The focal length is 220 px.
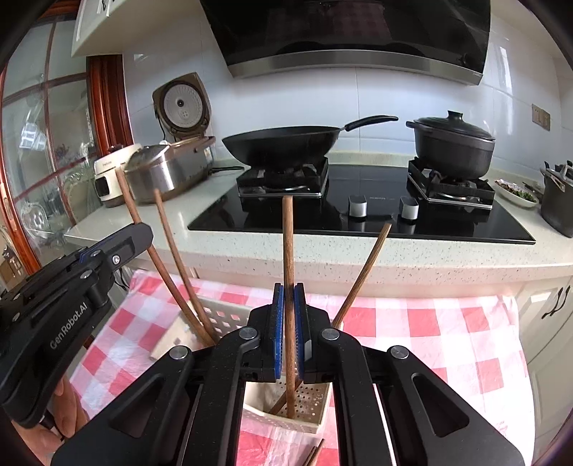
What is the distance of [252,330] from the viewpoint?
0.264 ft

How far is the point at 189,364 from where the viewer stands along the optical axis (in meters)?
0.062

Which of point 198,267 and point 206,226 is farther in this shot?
point 206,226

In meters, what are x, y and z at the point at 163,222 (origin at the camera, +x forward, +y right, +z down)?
(0.167, -0.107, -0.013)

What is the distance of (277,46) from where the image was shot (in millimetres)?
509

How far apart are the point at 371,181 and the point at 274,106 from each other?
1.571 ft

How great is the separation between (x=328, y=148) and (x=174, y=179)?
1.579 ft

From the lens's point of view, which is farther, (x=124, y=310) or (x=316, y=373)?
(x=124, y=310)

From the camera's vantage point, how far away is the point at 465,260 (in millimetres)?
268

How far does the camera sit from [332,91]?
2.184ft

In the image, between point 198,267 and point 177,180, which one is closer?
point 198,267

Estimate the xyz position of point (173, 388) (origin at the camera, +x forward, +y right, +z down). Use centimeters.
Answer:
(5.0, -3.5, 4.7)

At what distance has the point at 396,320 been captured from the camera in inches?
12.19

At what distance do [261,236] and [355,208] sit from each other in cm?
17.6

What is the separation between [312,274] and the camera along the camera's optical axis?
33.1 cm

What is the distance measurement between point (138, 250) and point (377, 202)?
453 millimetres

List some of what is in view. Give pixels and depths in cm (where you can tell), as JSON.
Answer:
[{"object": "red-and-white checked tablecloth", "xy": [430, 341], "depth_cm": 26.2}, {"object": "cloth", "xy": [327, 454]}, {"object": "leaning chopstick", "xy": [362, 276]}]

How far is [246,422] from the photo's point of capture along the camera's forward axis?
201mm
